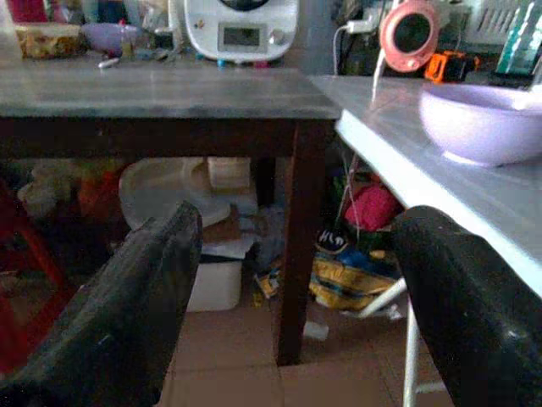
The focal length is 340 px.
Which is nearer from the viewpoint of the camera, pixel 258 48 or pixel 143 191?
pixel 258 48

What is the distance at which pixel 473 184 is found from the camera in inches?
11.31

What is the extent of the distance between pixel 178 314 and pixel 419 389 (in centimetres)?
81.5

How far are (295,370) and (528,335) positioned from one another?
35.10 inches

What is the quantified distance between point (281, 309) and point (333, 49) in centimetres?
76.5

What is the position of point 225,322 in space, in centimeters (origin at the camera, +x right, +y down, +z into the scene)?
(-12.1, 34.5, 95.4)

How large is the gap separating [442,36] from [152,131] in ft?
2.27

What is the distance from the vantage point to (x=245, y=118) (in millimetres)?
488

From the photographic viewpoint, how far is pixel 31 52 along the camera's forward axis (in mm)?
741

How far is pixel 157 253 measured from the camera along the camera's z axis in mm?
71

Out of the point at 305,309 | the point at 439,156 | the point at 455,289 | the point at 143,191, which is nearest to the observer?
the point at 455,289

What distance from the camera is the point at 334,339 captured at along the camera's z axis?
0.93 m

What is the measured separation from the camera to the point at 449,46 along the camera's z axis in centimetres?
78.5

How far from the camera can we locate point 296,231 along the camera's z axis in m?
0.63

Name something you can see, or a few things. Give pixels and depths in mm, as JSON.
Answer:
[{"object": "clutter", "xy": [356, 270], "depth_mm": 869}, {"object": "purple bowl", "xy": [489, 118], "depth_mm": 275}]

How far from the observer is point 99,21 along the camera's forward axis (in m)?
0.92

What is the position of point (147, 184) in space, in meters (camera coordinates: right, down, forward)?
(-0.369, -0.045, 1.042)

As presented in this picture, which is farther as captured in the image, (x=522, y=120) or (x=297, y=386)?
(x=297, y=386)
